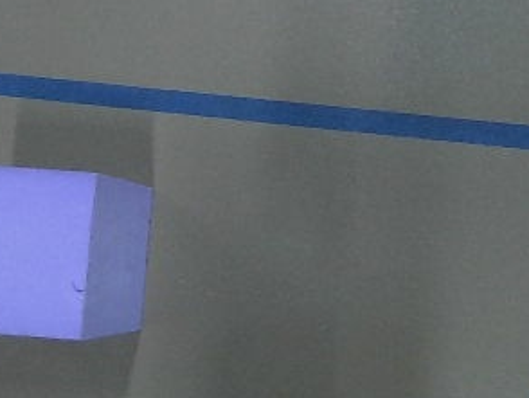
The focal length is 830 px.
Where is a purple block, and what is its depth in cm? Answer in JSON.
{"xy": [36, 254], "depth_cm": 30.1}
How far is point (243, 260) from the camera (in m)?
0.356
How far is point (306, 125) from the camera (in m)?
0.358
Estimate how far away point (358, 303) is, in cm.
34.9
